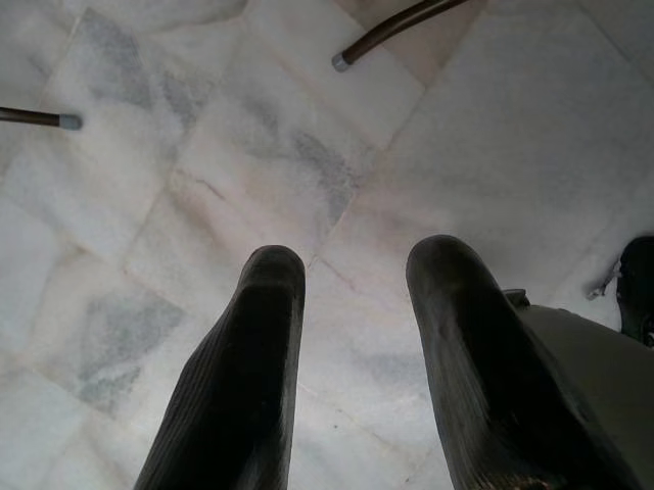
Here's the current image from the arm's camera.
The spot at (x=433, y=141) lies at roughly 60.8 cm from the camera.
As far as I can tell, the spot at (x=174, y=33) is 65.9 cm from the camera.
In this image, the depth of the spot at (x=167, y=316) is roughly 69.9 cm.
The range from the camera to the spot at (x=94, y=346) is 72.7 cm.
The spot at (x=130, y=385) lies at roughly 72.2 cm from the camera.
The spot at (x=293, y=238) has a depth from the camera of 65.2 cm.
In this image, the depth of the spot at (x=221, y=48) is roughly 64.8 cm.
